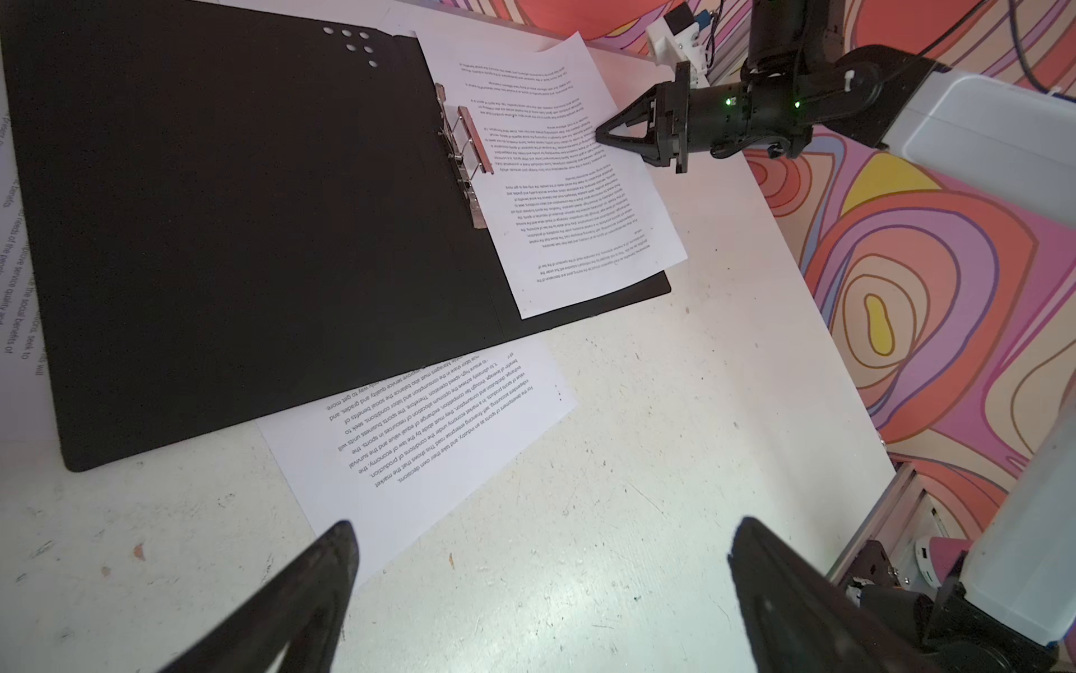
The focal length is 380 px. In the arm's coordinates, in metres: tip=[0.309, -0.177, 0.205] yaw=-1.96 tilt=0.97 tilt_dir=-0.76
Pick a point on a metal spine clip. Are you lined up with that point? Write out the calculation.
Metal spine clip: at (457, 148)
Spot straight below the gripper: (402, 522)
Gap right in the picture ≈ 0.006 m
Gap up in the picture ≈ 0.303 m
Picture right, in the arm's axes = (cos(yaw), sin(yaw)) = (cos(-1.96), sin(-1.96)) = (-0.379, -0.925)
Picture up, in the arm's axes = (-sin(yaw), cos(yaw)) = (0.925, -0.379)
Move = gap right · picture right + gap up · picture up = 0.006 · (-0.379, -0.925) + 0.303 · (0.925, -0.379) = (0.278, -0.120) m
Target = tip + move = (0.309, -0.177) + (0.278, -0.120) = (0.587, -0.297) m
Length of the move = √(0.278² + (-0.120)²) = 0.303 m
Lined up (within 0.02 m)? 0.303 ≥ 0.02, so no
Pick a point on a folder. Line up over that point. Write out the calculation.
Folder: at (263, 253)
Spot straight below the gripper: (402, 522)
Gap right in the picture ≈ -0.114 m
Gap up in the picture ≈ 0.157 m
Picture right, in the arm's axes = (cos(yaw), sin(yaw)) = (cos(-1.96), sin(-1.96)) = (-0.379, -0.925)
Picture up, in the arm's axes = (-sin(yaw), cos(yaw)) = (0.925, -0.379)
Move = gap right · picture right + gap up · picture up = -0.114 · (-0.379, -0.925) + 0.157 · (0.925, -0.379) = (0.188, 0.046) m
Target = tip + move = (0.309, -0.177) + (0.188, 0.046) = (0.497, -0.131) m
Length of the move = √(0.188² + 0.046²) = 0.194 m
Lined up before the move (within 0.02 m)? 0.194 ≥ 0.02, so no
